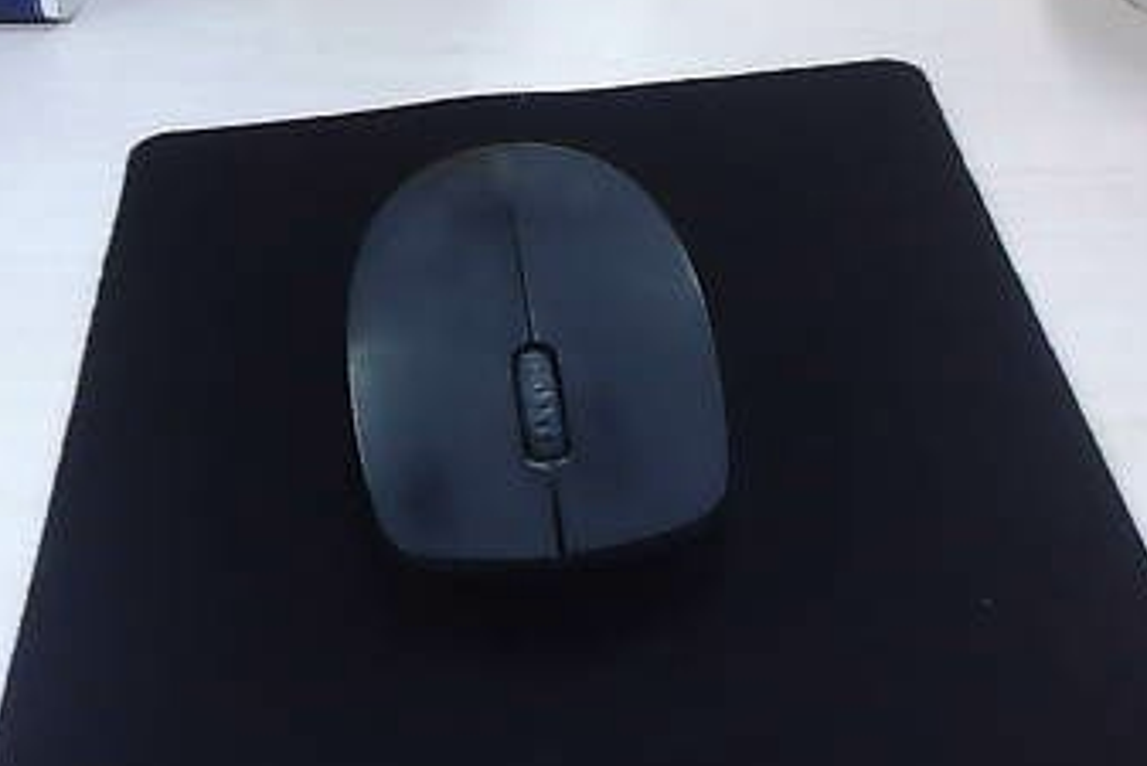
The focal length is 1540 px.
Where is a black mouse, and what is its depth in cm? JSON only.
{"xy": [532, 359], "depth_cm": 25.4}
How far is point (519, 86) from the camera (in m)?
0.364
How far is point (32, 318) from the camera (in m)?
0.317
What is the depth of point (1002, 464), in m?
0.260
